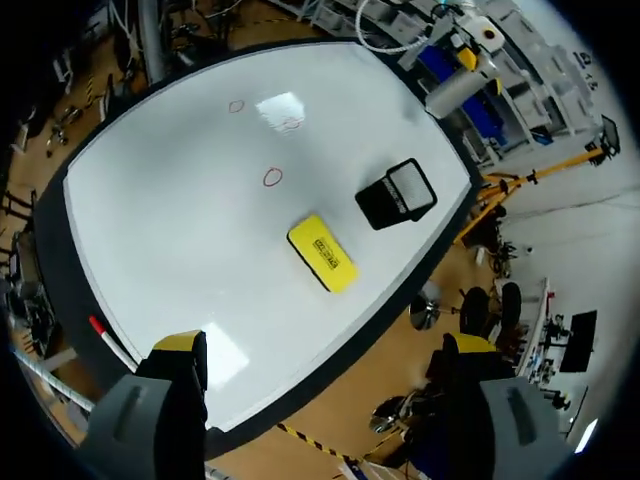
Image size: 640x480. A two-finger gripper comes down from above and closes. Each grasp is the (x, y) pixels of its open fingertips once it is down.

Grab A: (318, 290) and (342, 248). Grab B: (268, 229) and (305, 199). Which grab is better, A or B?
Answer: A

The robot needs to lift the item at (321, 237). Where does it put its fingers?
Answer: [[301, 279], [336, 233]]

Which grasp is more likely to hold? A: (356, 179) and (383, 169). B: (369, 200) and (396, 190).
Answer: B

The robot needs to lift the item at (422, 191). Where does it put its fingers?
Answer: [[377, 173], [410, 224]]

